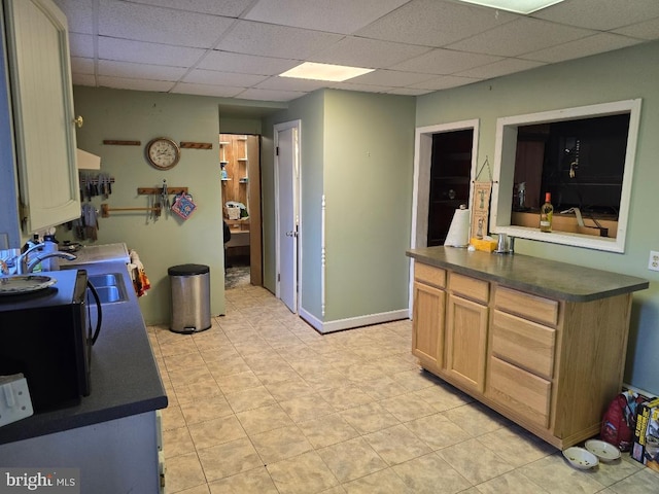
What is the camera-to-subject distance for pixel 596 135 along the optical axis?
3420 mm

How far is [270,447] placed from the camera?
2.58 m

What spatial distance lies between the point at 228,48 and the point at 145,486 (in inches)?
90.3

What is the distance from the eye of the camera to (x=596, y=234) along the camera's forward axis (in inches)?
124

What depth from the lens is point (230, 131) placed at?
5.42 meters

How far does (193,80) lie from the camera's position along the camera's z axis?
12.0 ft

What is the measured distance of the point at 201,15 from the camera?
2.12 metres

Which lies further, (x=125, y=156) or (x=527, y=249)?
(x=125, y=156)

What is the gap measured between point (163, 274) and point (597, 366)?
3.76m

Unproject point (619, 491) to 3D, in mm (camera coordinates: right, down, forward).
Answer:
(1429, 1205, 2232)

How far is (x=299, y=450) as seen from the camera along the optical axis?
101 inches

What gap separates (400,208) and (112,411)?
3.63m

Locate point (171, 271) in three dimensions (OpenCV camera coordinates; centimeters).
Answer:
(-151, 23, 434)

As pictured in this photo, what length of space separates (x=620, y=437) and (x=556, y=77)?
226cm

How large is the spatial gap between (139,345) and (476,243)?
2.64m

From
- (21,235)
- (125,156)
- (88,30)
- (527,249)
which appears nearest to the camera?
(21,235)

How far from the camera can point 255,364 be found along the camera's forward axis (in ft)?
12.1

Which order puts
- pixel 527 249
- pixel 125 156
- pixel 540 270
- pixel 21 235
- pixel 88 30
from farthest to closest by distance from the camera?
pixel 125 156, pixel 527 249, pixel 540 270, pixel 88 30, pixel 21 235

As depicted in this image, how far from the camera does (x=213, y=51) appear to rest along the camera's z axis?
9.02 ft

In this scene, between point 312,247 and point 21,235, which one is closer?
point 21,235

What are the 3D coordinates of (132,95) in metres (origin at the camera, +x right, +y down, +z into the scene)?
(-1.81, -1.39, 4.15)

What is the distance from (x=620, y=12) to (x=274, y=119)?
12.1 feet

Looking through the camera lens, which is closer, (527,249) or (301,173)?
(527,249)
